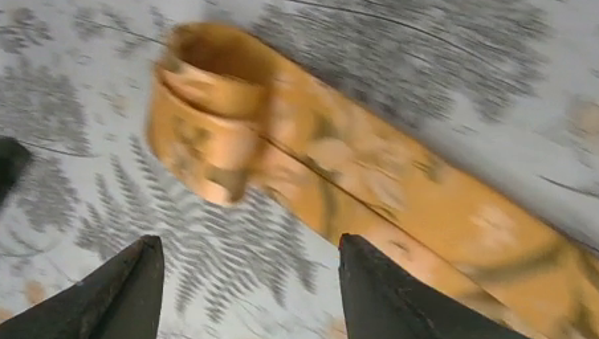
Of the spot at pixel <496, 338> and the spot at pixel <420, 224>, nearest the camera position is the spot at pixel <496, 338>.
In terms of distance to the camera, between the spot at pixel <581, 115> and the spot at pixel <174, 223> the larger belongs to the spot at pixel <174, 223>.
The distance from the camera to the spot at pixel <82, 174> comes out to 31.7 centimeters.
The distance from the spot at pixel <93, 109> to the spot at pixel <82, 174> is 4.0 centimeters.
